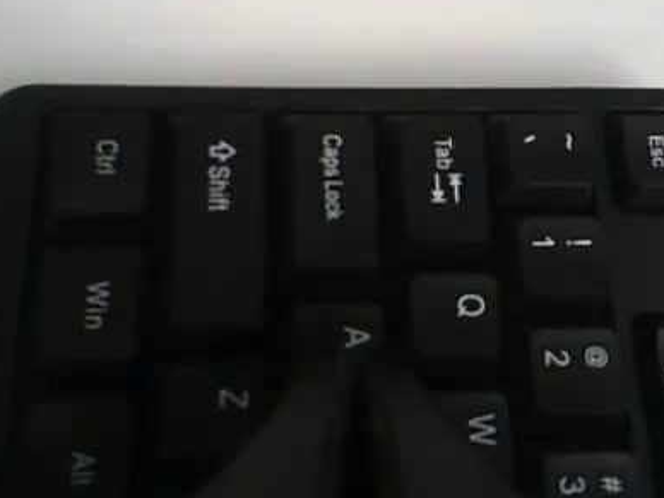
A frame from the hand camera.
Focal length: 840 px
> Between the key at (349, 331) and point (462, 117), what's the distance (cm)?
The distance is about 4.3 cm.
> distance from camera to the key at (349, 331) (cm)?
Maybe 13.3 cm.
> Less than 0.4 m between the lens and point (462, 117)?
Yes
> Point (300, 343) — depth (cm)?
I'd estimate 13.1 cm.
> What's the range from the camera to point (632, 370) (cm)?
Somewhere near 13.6 cm.
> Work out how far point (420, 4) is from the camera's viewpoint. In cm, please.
Maybe 17.5 cm.
